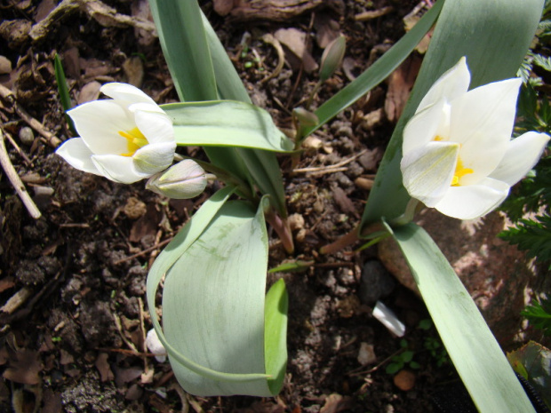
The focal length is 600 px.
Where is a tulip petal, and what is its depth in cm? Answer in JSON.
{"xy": [483, 126], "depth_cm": 23.9}
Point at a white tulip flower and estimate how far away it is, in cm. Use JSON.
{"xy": [121, 136], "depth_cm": 27.1}
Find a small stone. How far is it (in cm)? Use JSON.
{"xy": [375, 282], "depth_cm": 34.9}
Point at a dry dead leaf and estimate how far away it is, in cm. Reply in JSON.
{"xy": [401, 87], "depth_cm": 37.1}
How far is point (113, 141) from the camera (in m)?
0.269
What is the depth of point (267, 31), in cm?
38.1
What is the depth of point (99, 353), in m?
0.340
